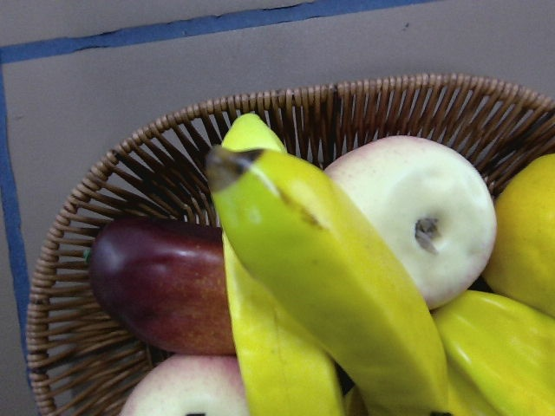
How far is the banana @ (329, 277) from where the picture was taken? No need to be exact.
~11 centimetres.
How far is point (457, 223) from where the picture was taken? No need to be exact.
~16 centimetres.
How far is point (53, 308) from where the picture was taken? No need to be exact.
~19 centimetres.
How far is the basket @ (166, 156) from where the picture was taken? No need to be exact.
~20 centimetres.
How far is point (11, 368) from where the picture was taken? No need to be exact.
~23 centimetres.
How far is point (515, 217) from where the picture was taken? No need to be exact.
~17 centimetres.
